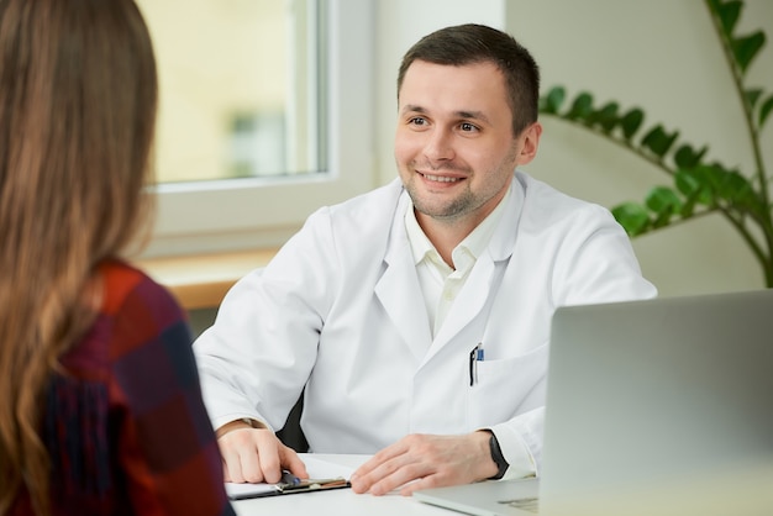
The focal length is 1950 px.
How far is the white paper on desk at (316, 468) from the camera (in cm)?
202.3
